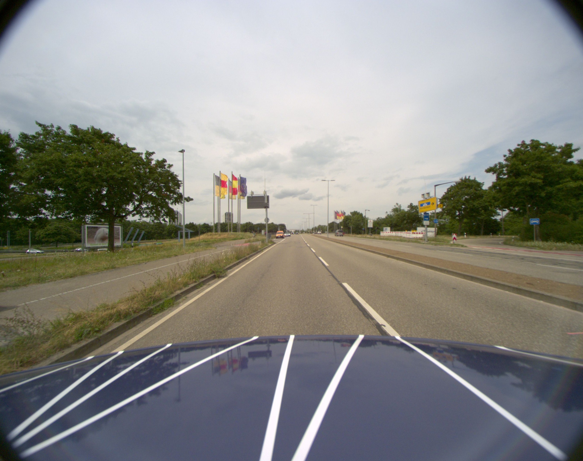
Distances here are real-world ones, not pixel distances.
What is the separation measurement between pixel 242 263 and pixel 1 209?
89.4 feet

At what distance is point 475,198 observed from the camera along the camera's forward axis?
159 ft

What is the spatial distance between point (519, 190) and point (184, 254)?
3298 cm

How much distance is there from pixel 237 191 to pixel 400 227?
180 ft

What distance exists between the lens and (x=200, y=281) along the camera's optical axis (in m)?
6.43

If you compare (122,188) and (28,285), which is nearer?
(28,285)

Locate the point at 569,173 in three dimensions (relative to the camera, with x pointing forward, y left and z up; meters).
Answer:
(19.86, -26.89, 5.76)

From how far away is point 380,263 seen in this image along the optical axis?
965 cm

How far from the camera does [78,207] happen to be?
56.6 feet

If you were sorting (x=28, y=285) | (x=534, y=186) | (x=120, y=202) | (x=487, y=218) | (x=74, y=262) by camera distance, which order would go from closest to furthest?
(x=28, y=285) < (x=74, y=262) < (x=120, y=202) < (x=534, y=186) < (x=487, y=218)

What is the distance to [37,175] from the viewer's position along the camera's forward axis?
1593 centimetres

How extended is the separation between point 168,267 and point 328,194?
3071 cm

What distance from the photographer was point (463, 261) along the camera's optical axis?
9.93m

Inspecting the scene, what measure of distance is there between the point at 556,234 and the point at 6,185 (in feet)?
184

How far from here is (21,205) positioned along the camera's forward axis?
18217 millimetres

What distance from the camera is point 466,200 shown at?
4549 centimetres

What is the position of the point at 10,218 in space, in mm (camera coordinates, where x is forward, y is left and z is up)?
(22226, 30624, 1551)

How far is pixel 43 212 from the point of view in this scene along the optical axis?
22.3 metres

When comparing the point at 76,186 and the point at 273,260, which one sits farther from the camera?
the point at 76,186

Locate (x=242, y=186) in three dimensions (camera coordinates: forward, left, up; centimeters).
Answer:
(6553, 1607, 1468)

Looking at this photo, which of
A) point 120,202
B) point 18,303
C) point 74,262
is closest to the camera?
point 18,303

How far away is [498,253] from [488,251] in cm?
158

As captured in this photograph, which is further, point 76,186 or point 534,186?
point 534,186
